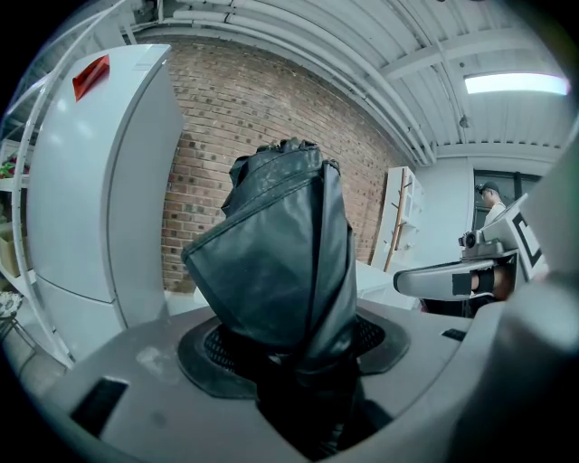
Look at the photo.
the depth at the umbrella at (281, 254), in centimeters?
Approximately 5.9cm
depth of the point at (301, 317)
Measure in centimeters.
Approximately 6.2cm
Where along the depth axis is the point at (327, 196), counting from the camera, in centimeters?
Approximately 6.5cm
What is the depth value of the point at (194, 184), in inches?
Approximately 28.7in
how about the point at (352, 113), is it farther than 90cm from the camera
Yes
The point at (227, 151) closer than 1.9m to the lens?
Yes
